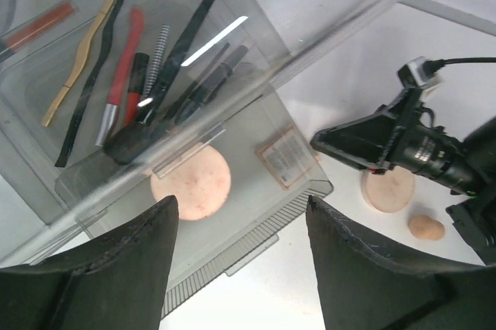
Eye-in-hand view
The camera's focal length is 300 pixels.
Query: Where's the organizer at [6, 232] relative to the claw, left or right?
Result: To reach the organizer at [6, 232], the hand has to go left.
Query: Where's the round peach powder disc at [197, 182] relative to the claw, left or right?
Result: To reach the round peach powder disc at [197, 182], the hand has to go left.
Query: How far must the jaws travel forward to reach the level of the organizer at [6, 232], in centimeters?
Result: Along where the gripper points, the separation between its tips and the organizer at [6, 232] is 8.3 centimeters.
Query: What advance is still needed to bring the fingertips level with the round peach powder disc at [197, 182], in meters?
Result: The fingertips would draw even with the round peach powder disc at [197, 182] after a forward move of 0.116 meters.
